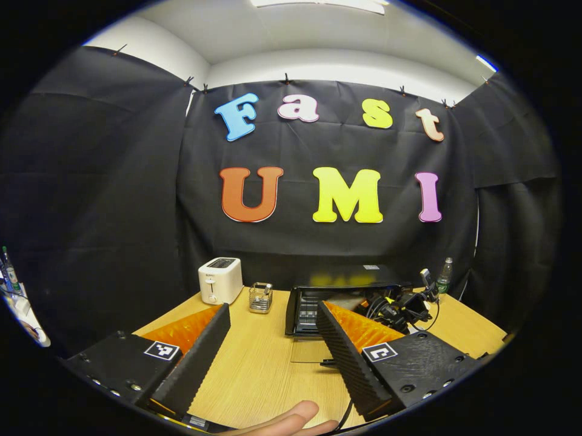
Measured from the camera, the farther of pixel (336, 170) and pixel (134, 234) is pixel (336, 170).
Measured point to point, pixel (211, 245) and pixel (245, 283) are 10.3 in apart.
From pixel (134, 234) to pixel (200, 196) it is 15.2 in.
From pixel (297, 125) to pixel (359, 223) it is 25.0 in.
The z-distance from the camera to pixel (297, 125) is 35.4 in.
